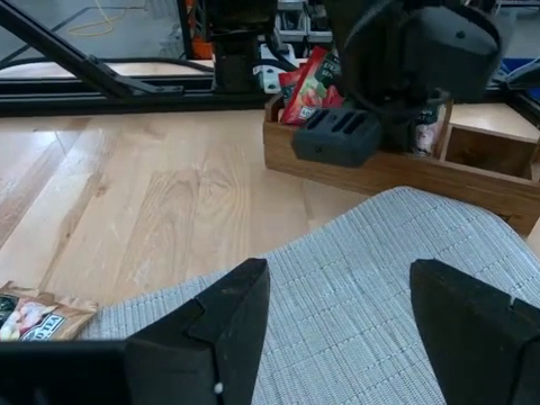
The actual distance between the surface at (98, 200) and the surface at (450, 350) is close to 12.7 inches.
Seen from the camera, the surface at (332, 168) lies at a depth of 13.0 inches.
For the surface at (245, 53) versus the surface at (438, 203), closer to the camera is the surface at (438, 203).
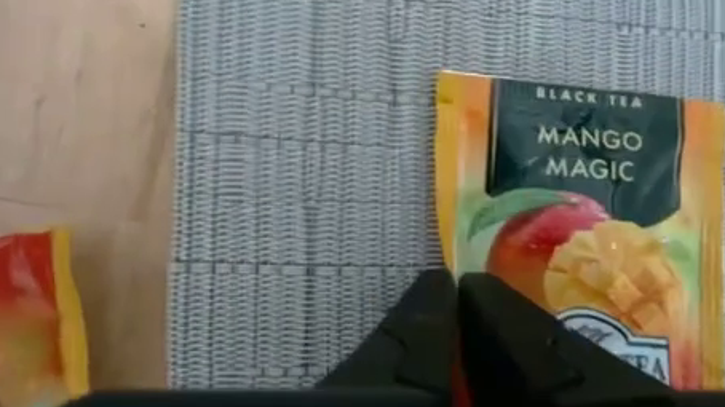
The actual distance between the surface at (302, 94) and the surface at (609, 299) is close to 2.9 inches.
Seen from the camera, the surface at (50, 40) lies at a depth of 3.4 inches.
